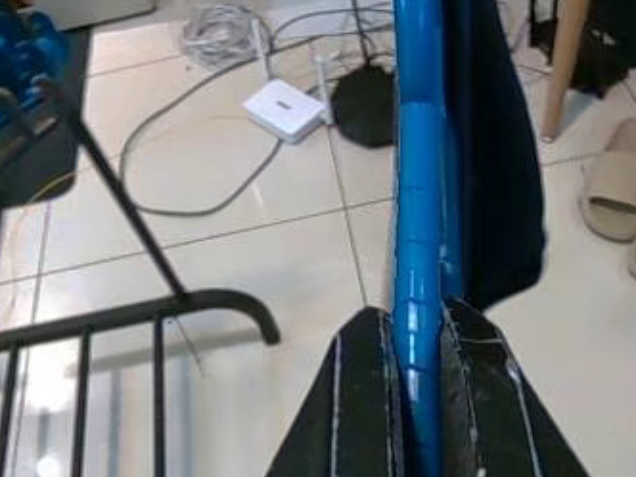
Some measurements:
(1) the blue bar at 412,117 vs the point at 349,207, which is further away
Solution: The point at 349,207.
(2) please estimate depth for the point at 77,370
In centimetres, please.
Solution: 108.5 centimetres.
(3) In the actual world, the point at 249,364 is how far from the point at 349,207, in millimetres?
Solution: 319 millimetres.
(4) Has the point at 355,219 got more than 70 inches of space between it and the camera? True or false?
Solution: False.
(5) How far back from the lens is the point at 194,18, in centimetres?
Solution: 163.2 centimetres.
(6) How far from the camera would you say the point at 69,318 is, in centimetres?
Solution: 109.7 centimetres.
